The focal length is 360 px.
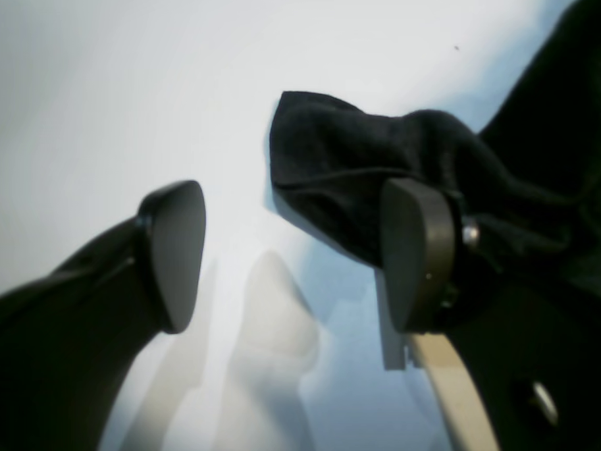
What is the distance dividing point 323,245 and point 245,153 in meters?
0.061

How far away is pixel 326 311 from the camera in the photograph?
0.402 feet

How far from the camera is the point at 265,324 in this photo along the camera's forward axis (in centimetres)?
12.6

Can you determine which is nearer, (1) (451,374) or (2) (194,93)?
(1) (451,374)

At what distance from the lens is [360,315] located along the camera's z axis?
12.0 centimetres

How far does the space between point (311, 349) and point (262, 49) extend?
0.503ft

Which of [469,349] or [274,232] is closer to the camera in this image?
[469,349]

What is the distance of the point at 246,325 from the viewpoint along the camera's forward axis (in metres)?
0.129

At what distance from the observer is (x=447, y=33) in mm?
157

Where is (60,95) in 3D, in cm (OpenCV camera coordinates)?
(-15.5, -8.5, 23.0)

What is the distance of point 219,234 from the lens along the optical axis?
14.9cm

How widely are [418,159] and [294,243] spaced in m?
0.054

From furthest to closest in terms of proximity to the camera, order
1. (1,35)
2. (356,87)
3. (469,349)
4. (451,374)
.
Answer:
(1,35) → (356,87) → (451,374) → (469,349)

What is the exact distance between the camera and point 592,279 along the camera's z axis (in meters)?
0.105

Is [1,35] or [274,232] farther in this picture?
[1,35]

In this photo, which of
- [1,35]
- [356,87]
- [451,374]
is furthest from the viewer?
[1,35]

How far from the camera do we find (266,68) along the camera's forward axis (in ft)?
0.598

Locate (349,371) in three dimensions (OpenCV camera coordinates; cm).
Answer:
(1.5, 4.6, 11.3)

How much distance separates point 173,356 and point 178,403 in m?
0.016

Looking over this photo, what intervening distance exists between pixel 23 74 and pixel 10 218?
0.419ft

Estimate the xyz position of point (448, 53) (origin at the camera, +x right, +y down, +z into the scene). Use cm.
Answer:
(6.3, -7.4, 15.2)

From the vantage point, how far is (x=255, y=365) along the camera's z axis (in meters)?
0.122

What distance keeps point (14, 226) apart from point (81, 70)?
0.112m
